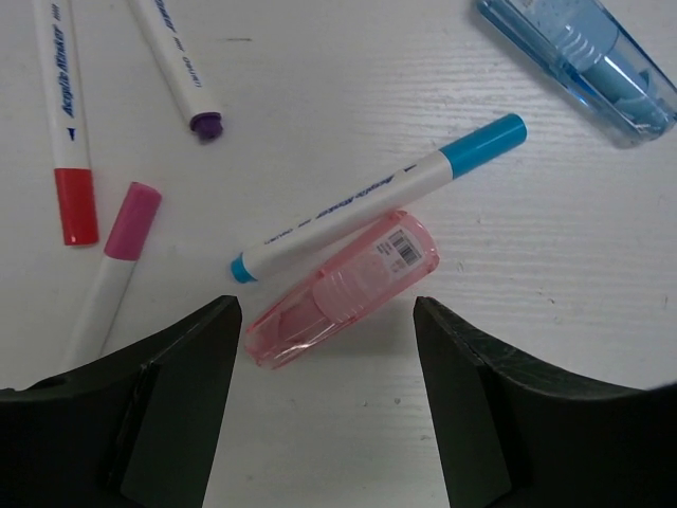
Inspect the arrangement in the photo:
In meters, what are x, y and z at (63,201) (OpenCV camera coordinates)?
(-0.107, -0.023, 0.159)

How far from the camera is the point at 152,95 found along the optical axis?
0.16 metres

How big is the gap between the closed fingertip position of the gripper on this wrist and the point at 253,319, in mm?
38

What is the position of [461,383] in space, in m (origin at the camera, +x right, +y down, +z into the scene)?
(0.027, 0.028, 0.092)

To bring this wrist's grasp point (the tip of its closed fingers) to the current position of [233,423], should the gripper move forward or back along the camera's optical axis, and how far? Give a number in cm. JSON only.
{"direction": "forward", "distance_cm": 2.6}

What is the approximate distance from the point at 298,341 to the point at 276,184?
6.2cm

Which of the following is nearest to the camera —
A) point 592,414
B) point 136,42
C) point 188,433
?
point 592,414

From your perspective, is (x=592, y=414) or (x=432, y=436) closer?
(x=592, y=414)

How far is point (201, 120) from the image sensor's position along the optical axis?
0.505ft

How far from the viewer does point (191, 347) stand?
10.3 cm

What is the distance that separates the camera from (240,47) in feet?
0.52

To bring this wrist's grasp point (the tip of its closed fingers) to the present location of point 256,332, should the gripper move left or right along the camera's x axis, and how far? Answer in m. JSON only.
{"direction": "left", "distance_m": 0.028}

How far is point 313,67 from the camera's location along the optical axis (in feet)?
0.52

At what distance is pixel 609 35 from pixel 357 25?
88 mm

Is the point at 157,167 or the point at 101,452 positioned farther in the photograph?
the point at 157,167

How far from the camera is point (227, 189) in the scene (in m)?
0.17

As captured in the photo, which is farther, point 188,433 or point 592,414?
point 188,433

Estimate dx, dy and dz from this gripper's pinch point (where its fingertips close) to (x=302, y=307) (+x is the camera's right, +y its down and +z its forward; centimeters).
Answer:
(-0.9, 0.2, 1.0)

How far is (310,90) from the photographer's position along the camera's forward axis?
159 mm

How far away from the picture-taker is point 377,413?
0.565 ft

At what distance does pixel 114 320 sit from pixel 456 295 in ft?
0.47

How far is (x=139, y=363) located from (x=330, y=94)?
11.8 cm

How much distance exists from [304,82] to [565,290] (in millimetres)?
130

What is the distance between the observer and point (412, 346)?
0.552 ft

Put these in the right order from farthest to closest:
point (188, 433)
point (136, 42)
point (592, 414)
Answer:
point (136, 42) → point (188, 433) → point (592, 414)

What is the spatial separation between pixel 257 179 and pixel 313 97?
0.04 metres

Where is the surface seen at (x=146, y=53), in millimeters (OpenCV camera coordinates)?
(-76, -81, 160)
